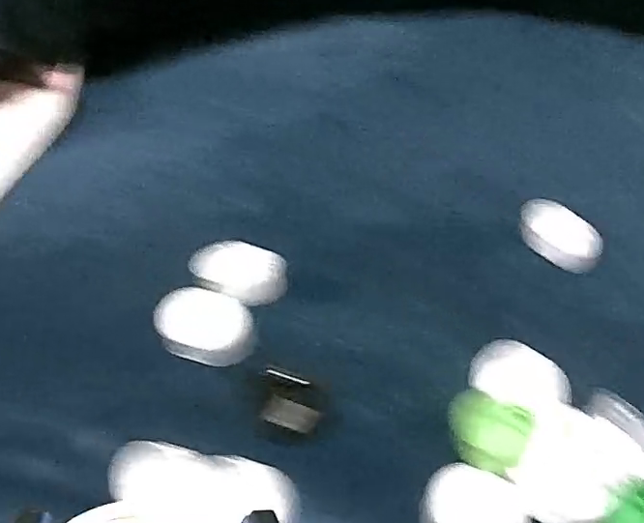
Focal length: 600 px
**Question:** 0.42 metres: is the lone white cap near (561, 235) farther than that from the camera? Format: JSON
**Answer:** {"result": false}

**Question:** Need depth of pixel (34, 458) from the camera. Use m. Format: JSON
**Answer:** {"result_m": 0.224}

**Question:** Along the optical axis, what's the offset from pixel (260, 414) to pixel (627, 237)? Use m. Format: JSON
**Answer:** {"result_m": 0.079}

**Question:** Is the camera more than 0.09 metres away from the small black cap near (288, 403)? Format: JSON
**Answer:** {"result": true}

**Question:** Estimate the distance that separates the lone white cap near (561, 235) and pixel (238, 22). Use m. Format: JSON
**Answer:** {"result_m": 0.335}

